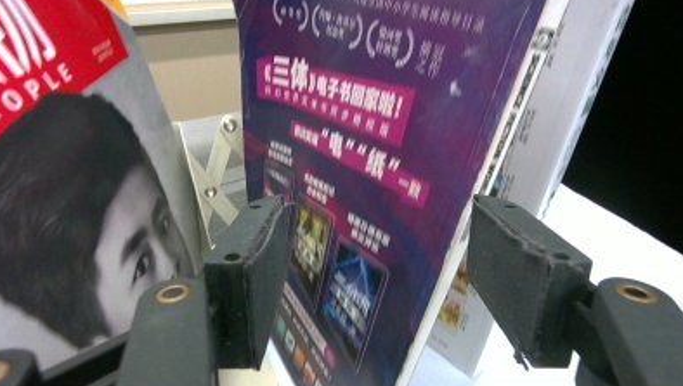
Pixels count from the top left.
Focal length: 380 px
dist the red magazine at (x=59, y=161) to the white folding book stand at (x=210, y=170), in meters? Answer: approx 0.161 meters
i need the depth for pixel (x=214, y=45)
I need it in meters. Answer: I'd estimate 1.353 meters.
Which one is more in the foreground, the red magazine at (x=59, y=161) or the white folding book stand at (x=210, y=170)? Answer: The red magazine is closer to the camera.
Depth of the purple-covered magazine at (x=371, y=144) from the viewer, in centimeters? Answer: Roughly 16.5 centimeters.
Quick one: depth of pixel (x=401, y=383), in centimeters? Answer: The camera is 16.7 centimeters from pixel (x=401, y=383).
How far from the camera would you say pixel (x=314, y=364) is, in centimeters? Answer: That's 24.1 centimeters.
